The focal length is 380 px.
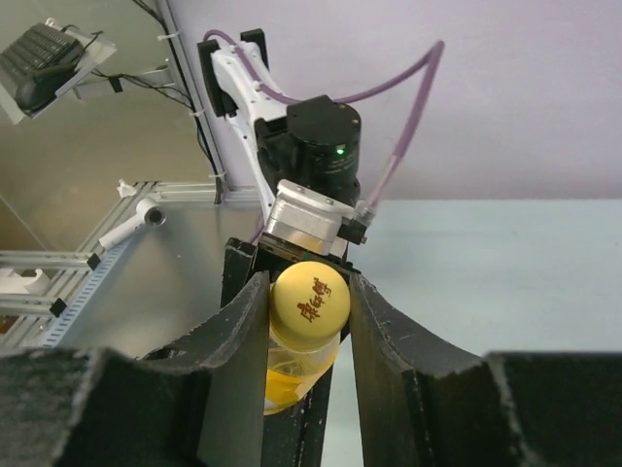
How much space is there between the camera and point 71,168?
1.26 m

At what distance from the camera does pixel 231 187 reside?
0.97 metres

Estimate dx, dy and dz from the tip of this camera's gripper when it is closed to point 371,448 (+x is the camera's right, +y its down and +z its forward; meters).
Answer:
(0.015, 0.035, -0.058)

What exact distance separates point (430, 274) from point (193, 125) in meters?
0.60

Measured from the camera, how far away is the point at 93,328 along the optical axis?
70.1 centimetres

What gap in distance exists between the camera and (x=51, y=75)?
577 mm

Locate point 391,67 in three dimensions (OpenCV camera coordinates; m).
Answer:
(0.146, -0.323, 0.728)

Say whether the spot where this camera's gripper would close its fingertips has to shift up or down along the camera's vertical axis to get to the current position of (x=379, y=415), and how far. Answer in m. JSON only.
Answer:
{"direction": "down", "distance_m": 0.020}

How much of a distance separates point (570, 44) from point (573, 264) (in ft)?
1.26

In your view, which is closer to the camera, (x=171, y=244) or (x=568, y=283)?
(x=568, y=283)

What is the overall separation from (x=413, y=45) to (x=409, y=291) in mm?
450

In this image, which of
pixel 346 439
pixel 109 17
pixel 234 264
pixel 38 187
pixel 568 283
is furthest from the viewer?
pixel 38 187

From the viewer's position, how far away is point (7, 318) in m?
0.76

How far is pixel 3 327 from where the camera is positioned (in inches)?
29.84

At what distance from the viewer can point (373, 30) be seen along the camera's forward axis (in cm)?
68.8

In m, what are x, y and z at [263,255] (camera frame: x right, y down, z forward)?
(-0.039, 0.015, 0.288)

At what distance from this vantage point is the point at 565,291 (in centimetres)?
63.1

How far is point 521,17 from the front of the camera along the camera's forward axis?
2.094 feet

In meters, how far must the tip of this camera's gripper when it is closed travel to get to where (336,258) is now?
0.12

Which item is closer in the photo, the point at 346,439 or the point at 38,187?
the point at 346,439

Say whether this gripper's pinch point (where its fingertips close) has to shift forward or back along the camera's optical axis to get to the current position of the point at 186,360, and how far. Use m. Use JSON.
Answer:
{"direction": "back", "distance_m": 0.081}

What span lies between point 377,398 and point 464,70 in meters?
0.77

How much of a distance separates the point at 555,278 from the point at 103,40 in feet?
2.86

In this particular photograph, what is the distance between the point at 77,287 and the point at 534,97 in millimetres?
990

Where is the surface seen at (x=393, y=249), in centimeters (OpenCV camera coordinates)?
(15.4, 2.7, 75.6)

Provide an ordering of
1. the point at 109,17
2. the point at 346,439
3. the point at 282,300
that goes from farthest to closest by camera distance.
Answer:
1. the point at 109,17
2. the point at 346,439
3. the point at 282,300
